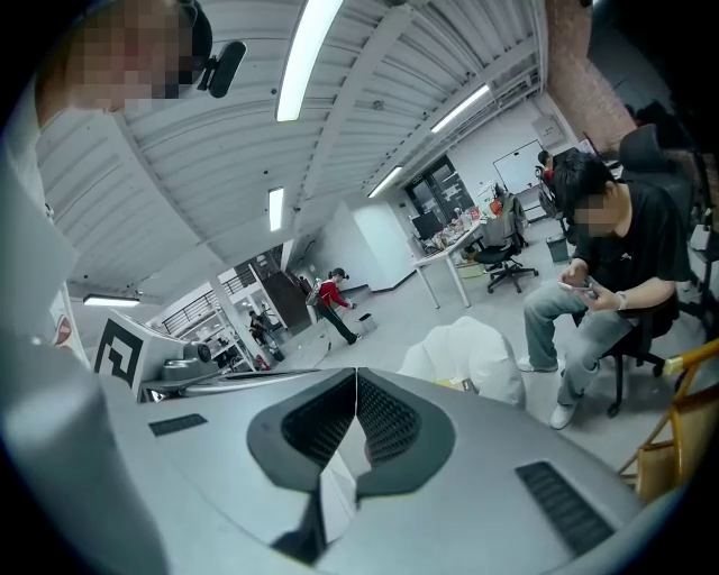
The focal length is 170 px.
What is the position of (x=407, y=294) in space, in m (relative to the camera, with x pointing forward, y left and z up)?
(3.668, -1.081, -0.218)

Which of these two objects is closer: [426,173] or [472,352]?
[472,352]

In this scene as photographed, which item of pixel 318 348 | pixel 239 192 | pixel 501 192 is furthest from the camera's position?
pixel 318 348

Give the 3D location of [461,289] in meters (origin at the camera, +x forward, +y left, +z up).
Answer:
(1.878, -1.245, -0.052)

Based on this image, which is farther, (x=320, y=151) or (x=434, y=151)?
(x=434, y=151)

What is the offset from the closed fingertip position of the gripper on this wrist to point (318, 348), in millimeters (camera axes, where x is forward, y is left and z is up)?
(3332, 836, -1302)

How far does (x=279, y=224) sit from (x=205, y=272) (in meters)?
2.537

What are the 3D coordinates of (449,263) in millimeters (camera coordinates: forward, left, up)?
(1840, -1070, 252)

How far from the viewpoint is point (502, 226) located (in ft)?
5.168

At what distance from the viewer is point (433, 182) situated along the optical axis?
4504 mm

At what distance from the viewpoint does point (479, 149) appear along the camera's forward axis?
2940mm

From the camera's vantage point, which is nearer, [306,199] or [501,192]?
[501,192]

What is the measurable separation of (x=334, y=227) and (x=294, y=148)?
324.9 cm

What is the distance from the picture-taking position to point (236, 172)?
5.441 ft

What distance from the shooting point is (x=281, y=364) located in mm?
3596

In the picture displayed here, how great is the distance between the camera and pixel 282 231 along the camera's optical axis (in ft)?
14.405

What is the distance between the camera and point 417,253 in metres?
2.255

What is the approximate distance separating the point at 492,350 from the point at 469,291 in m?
1.908

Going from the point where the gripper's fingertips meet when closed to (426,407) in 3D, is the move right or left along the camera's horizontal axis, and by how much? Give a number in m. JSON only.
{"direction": "right", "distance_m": 0.035}

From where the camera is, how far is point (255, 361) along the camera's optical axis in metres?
3.510

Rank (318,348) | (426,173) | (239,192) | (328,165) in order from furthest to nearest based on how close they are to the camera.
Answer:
(426,173) > (318,348) > (328,165) > (239,192)

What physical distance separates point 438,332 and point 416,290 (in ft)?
8.727

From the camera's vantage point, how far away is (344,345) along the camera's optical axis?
2953 millimetres

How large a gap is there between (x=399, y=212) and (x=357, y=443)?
17.765 feet

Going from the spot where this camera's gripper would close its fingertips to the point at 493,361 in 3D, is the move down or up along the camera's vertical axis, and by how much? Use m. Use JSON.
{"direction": "down", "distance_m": 0.280}

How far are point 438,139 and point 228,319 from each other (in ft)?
21.370

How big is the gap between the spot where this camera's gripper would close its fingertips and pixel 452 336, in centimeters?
104.0
